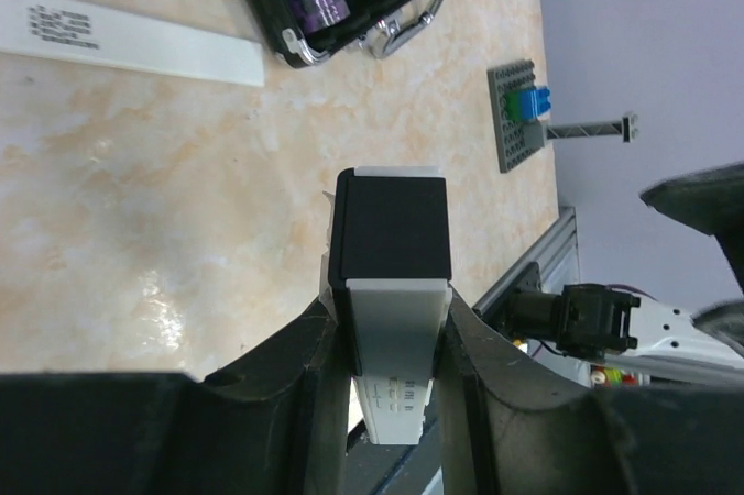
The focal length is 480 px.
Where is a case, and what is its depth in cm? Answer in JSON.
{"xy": [362, 33], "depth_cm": 33.0}
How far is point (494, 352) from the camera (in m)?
0.089
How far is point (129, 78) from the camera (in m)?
0.245
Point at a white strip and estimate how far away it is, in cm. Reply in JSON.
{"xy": [19, 21], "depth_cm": 20.6}
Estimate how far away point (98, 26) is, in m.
0.230
